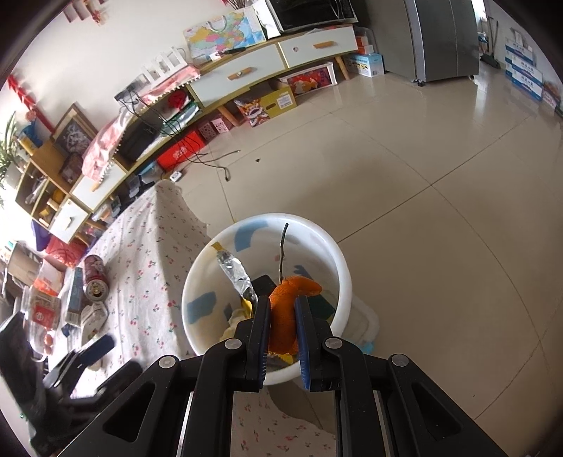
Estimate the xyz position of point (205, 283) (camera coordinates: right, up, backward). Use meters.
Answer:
(-0.098, -0.046, -0.258)

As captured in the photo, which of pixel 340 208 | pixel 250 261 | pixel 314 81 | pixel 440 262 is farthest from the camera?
pixel 314 81

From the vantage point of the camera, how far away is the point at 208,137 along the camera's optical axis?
1.075 m

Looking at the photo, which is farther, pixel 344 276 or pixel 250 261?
pixel 250 261

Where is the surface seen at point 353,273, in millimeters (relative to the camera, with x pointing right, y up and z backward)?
(167, -62, -494)

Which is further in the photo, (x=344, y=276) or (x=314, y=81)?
(x=314, y=81)

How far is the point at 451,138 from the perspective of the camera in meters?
0.570

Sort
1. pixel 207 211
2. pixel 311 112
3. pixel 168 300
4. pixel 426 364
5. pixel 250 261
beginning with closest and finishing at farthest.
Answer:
pixel 168 300 < pixel 250 261 < pixel 426 364 < pixel 207 211 < pixel 311 112

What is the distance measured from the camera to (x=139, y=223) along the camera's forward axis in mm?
342

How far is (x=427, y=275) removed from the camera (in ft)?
1.397

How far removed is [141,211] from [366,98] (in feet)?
3.537

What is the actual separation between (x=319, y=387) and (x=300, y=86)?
1.324 metres

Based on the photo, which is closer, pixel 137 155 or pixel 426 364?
pixel 426 364

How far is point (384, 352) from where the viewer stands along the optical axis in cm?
38.9

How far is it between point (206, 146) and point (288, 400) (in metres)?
1.208

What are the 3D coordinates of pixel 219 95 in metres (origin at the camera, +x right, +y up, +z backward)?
(-0.313, 0.747, -0.840)

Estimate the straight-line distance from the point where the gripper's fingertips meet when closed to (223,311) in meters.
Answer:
0.184

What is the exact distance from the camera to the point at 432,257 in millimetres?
438

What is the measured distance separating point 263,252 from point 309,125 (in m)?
0.777

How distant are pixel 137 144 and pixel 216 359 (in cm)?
127.4

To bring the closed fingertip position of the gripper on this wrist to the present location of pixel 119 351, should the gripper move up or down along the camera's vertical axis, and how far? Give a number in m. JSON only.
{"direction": "down", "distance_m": 0.113}

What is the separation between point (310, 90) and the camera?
1005 millimetres

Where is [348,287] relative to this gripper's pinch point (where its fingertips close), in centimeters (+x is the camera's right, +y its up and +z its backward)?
(5.7, 0.1, -5.5)

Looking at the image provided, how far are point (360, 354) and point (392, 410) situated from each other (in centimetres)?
2.5

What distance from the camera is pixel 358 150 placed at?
674 millimetres

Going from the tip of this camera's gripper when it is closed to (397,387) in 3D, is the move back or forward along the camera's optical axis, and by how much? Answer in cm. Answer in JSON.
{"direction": "back", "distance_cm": 7.8}

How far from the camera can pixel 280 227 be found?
260mm
